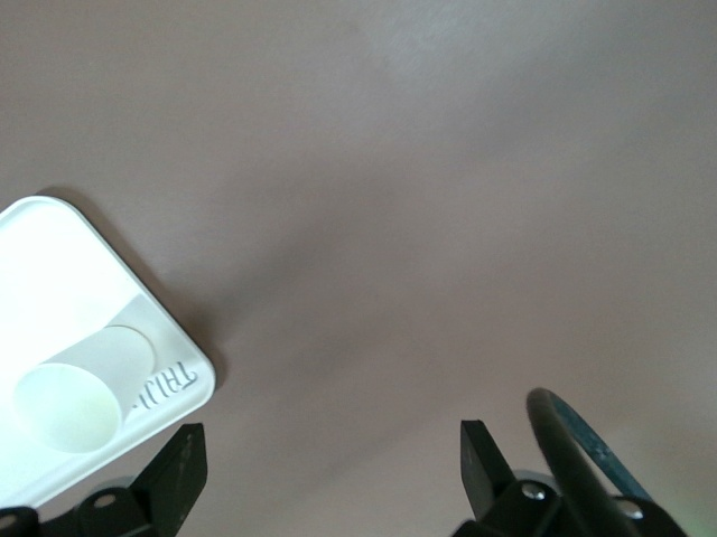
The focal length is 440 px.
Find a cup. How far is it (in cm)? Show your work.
Position in the image: (73, 402)
Opposite edges: (65, 349), (114, 434)
Size in the image = √((114 − 65)² + (434 − 349)²) = 98 px
Real size ≈ 7.1 cm
Depth = focal length × real size ÷ size in the image = 440 × 7.1 ÷ 98 = 31.9 cm
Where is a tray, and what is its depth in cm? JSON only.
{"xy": [65, 285], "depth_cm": 36.1}
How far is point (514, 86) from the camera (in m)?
0.32
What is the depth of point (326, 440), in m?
0.42
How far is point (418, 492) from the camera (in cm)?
43.8
